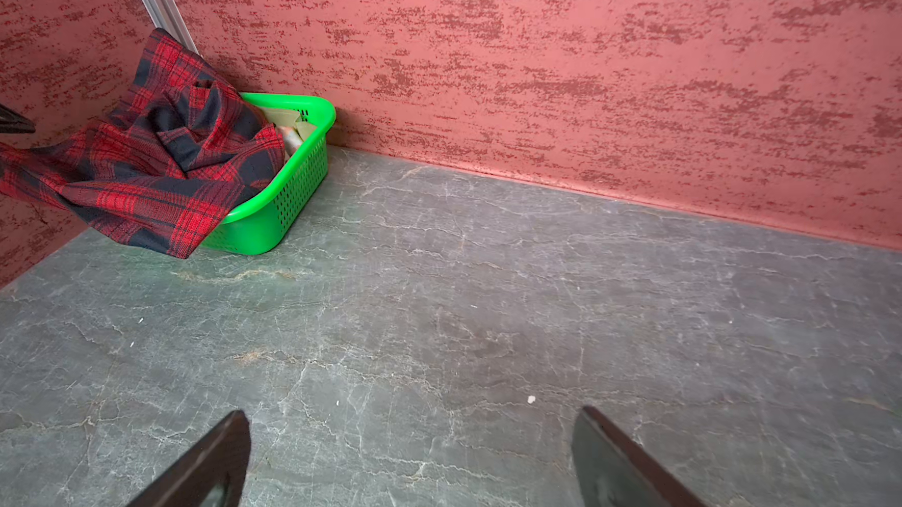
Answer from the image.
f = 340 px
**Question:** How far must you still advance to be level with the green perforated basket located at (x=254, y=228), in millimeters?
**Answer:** 304 mm

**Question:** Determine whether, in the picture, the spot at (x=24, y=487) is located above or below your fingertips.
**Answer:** Below

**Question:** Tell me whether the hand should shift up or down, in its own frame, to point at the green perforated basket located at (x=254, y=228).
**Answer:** Down

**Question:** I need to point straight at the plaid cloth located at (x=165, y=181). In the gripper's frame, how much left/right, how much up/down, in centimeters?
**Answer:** Left by 24 cm, down by 3 cm

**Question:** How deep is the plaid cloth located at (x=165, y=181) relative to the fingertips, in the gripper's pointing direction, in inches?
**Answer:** 11 in

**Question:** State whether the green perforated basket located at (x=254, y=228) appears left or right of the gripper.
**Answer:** Left

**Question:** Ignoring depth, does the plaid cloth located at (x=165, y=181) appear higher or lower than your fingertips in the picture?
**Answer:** Higher

